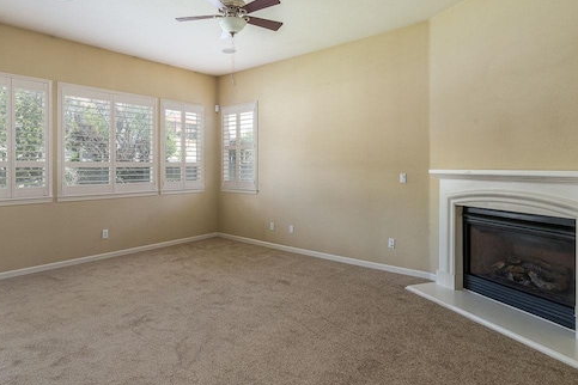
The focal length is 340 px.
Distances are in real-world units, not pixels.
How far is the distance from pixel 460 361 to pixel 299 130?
3.73 meters

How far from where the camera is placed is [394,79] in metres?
4.49

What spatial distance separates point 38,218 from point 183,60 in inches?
125

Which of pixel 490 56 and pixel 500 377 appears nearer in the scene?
pixel 500 377

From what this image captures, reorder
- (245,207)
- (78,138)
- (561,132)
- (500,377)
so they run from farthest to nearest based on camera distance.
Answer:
(245,207) → (78,138) → (561,132) → (500,377)

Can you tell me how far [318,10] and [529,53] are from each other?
2.03 meters

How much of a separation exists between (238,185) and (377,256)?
277cm

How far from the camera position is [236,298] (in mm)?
3596

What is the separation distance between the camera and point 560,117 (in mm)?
3078

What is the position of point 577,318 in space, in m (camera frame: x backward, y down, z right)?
(-2.91, 0.95, 2.18)

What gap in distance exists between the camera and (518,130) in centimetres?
338

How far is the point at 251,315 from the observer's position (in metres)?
3.21

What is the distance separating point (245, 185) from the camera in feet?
20.4

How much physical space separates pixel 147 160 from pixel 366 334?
420 centimetres

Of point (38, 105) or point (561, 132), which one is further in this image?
point (38, 105)

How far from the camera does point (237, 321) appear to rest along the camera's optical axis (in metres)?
3.07

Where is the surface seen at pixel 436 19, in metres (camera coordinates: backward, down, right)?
(-4.07, -2.01, 1.68)

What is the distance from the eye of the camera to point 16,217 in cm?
398

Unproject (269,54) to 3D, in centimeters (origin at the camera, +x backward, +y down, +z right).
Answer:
(-525, -216, -31)

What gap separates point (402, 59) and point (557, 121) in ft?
6.16

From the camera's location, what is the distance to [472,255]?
153 inches

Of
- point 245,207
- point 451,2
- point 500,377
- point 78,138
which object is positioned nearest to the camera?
point 500,377
